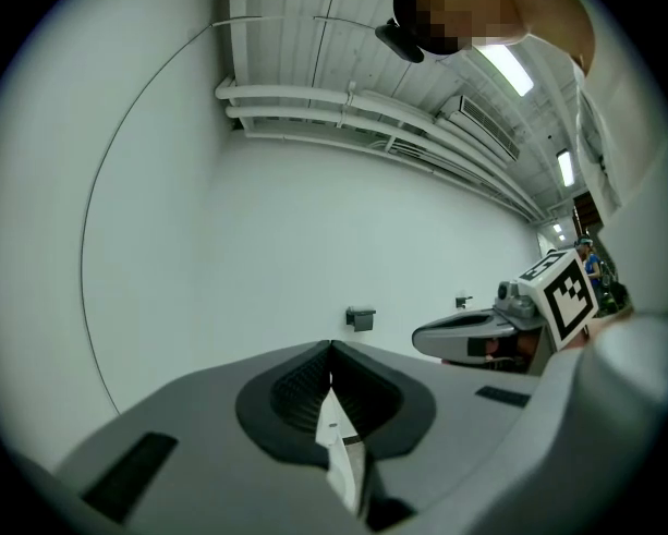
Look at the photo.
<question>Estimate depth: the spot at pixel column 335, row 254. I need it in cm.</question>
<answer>About 114.1 centimetres.</answer>
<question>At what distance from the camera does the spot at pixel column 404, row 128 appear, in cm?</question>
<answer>About 115.3 centimetres.</answer>
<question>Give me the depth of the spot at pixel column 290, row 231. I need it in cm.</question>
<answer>About 109.8 centimetres.</answer>
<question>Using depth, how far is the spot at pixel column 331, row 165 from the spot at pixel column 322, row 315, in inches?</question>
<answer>About 48.3 inches.</answer>
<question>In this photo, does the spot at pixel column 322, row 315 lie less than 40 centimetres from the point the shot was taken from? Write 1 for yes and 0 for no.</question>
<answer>0</answer>
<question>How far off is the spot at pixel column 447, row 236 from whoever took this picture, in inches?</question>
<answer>About 56.4 inches.</answer>
